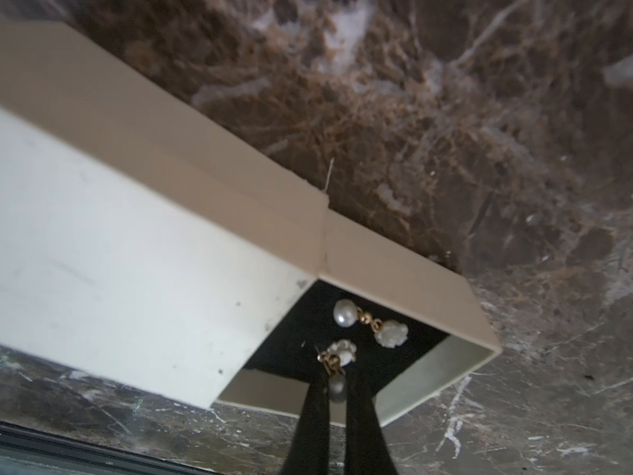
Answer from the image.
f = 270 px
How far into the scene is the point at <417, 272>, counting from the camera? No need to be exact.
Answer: 9 cm
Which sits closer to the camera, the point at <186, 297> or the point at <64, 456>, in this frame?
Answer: The point at <186, 297>
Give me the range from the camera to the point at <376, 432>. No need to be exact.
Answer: 7 cm
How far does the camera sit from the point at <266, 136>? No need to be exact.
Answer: 8 cm
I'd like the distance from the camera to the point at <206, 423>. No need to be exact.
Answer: 21 cm
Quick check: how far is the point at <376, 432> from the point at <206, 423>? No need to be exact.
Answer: 19 cm
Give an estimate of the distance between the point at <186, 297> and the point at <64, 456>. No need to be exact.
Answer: 33 cm
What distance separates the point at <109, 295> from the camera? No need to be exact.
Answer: 7 cm
